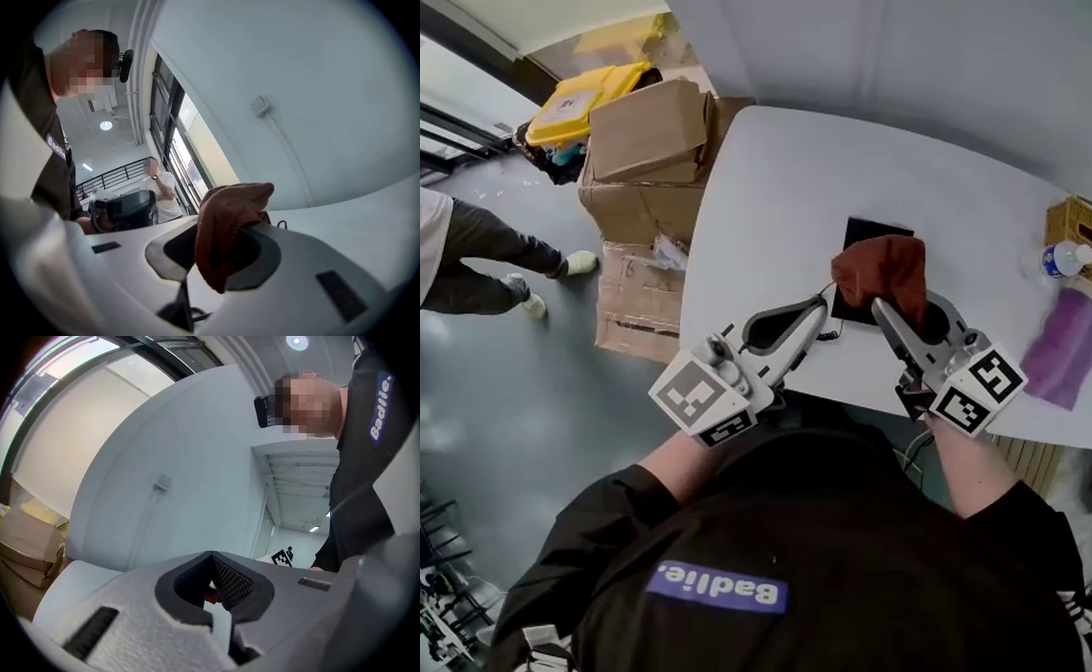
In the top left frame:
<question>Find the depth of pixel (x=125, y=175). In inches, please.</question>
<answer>About 137.8 inches from the camera.</answer>
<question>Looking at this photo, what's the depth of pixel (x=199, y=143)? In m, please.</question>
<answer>It's about 1.477 meters away.</answer>
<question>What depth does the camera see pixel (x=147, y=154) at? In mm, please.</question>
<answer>Depth: 4215 millimeters.</answer>
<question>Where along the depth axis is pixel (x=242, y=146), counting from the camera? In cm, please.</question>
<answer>About 56.8 centimeters.</answer>
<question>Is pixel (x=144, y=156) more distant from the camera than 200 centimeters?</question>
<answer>Yes</answer>
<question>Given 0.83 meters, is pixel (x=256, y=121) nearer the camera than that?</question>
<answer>Yes</answer>
